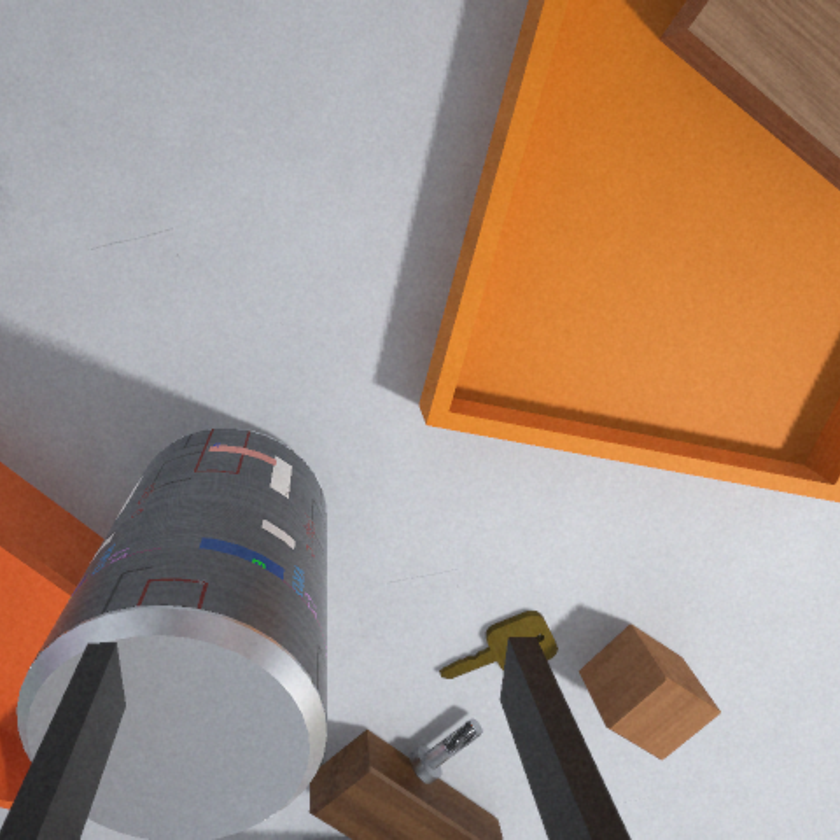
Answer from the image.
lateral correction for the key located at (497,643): right
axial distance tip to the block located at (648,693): 0.10 m
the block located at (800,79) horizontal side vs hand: right
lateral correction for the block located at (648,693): right by 0.13 m
